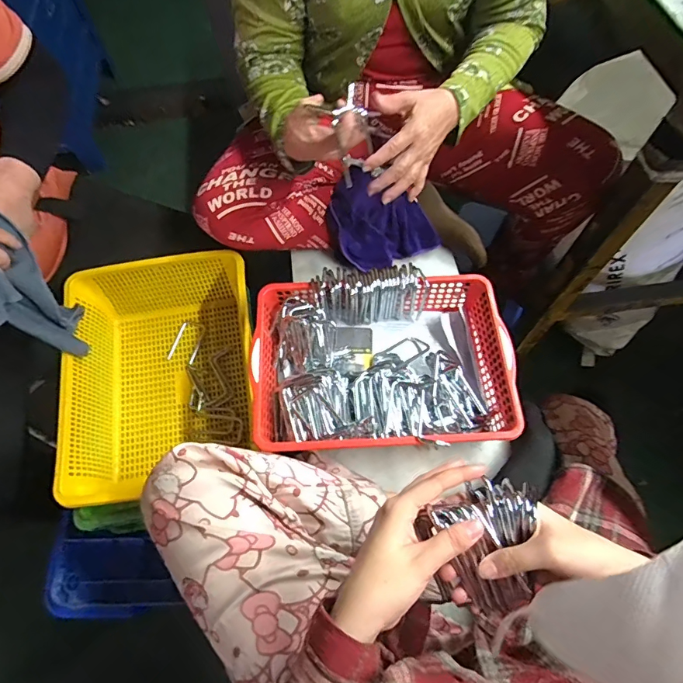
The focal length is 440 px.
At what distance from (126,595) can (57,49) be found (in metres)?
1.593

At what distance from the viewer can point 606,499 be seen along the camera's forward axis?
1.794ft

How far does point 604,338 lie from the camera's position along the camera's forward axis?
1172mm

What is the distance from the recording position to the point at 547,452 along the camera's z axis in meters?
0.606

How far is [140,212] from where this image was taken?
831 mm

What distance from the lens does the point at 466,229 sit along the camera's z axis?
0.772 meters

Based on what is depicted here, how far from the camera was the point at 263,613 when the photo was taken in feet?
1.473

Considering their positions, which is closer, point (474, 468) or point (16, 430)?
point (474, 468)

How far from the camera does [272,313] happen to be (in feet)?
2.290

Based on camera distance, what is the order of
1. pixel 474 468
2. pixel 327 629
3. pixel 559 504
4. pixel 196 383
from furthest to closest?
pixel 196 383 > pixel 559 504 > pixel 474 468 > pixel 327 629

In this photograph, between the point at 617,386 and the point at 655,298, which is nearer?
the point at 655,298

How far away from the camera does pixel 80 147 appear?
1420 millimetres

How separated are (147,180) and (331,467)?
1.391 m

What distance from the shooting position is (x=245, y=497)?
0.499 m

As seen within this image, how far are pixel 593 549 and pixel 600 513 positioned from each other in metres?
0.228

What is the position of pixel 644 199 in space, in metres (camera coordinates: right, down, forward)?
(0.415, -0.194, 0.596)

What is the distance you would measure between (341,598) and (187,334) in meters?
0.632

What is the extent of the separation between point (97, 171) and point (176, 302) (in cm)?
94.9

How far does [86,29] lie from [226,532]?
6.682 ft

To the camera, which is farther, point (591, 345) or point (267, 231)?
point (591, 345)

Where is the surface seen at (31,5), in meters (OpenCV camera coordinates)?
(-0.880, -0.955, 1.235)

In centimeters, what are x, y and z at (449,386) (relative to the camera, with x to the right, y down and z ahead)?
(15.6, 6.4, 62.5)

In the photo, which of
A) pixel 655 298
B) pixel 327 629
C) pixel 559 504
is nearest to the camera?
pixel 327 629
